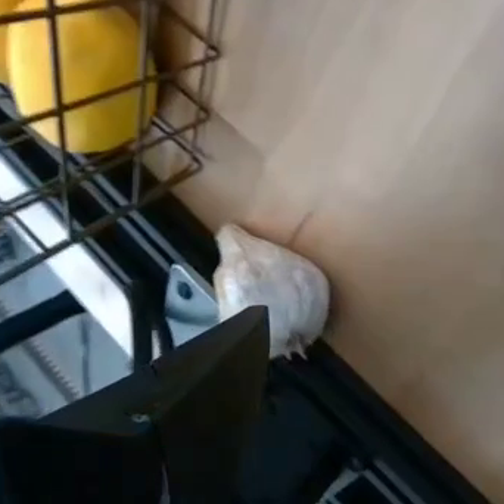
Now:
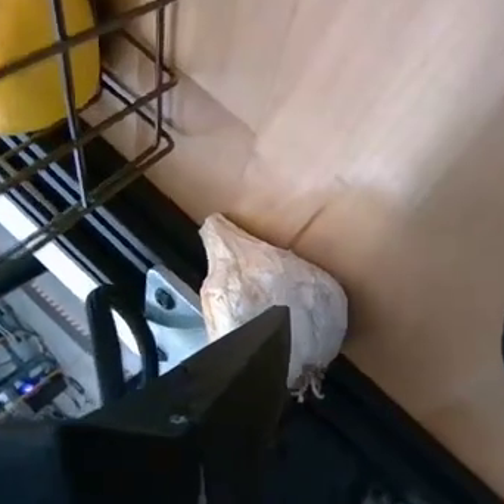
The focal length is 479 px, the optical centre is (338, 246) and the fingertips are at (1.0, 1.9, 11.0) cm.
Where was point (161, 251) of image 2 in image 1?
[183, 251]
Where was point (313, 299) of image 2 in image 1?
[302, 280]
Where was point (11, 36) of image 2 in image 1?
[103, 77]
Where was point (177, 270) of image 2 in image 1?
[195, 266]
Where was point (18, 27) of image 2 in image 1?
[109, 72]
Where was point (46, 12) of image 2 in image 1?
[134, 59]
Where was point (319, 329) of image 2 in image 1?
[305, 302]
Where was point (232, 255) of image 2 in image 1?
[241, 249]
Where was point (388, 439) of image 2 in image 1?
[357, 409]
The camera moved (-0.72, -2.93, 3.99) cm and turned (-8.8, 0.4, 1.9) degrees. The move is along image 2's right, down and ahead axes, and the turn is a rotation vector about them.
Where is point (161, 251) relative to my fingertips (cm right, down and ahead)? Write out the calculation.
In image 1: (183, 251)
Lens distortion: small
Corrected for the turn = (183, 251) rotated by (8.8, -0.4, -1.9) degrees = (177, 182)
Shift in y = 182 − 251 = -69 px
Pixels from centre = 182 − 246 = -64 px
Depth = (focal length × move down − pixels from centre × move ahead) ÷ shift = (479 × (-2.93) − (-64) × 3.99) ÷ (-69) = (-1403.47 − (-255.36)) ÷ (-69) = -1148.11 ÷ (-69) = 16.6 cm
Right of the camera = (x − centre x) × depth ÷ focal length = (161 − 338) × 16.6 ÷ 479 = -6.1 cm
Down from the camera = (y − centre y) × depth ÷ focal length = (251 − 246) × 16.6 ÷ 479 = 0.2 cm
From the fingertips = (right, down, depth) − fingertips = (-6.1, 0.2, 16.6) − (1.0, 1.9, 11.0) = (-7.1, -1.7, 5.6) cm
Would closing now pinch that exact spot? no
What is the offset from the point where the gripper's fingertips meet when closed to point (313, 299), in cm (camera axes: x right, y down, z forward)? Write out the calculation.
In image 1: (302, 280)
Lens distortion: small
Corrected for the turn = (302, 280) rotated by (8.8, -0.4, -1.9) degrees = (299, 208)
Shift in y = 208 − 299 = -91 px
Pixels from centre = 208 − 246 = -38 px
Depth = (focal length × move down − pixels from centre × move ahead) ÷ shift = (479 × (-2.93) − (-38) × 3.99) ÷ (-91) = (-1403.47 − (-151.62)) ÷ (-91) = -1251.85 ÷ (-91) = 13.8 cm
Right of the camera = (x − centre x) × depth ÷ focal length = (313 − 338) × 13.8 ÷ 479 = -0.7 cm
Down from the camera = (y − centre y) × depth ÷ focal length = (299 − 246) × 13.8 ÷ 479 = 1.5 cm
From the fingertips = (right, down, depth) − fingertips = (-0.7, 1.5, 13.8) − (1.0, 1.9, 11.0) = (-1.7, -0.4, 2.8) cm
Would closing now pinch that exact spot? no
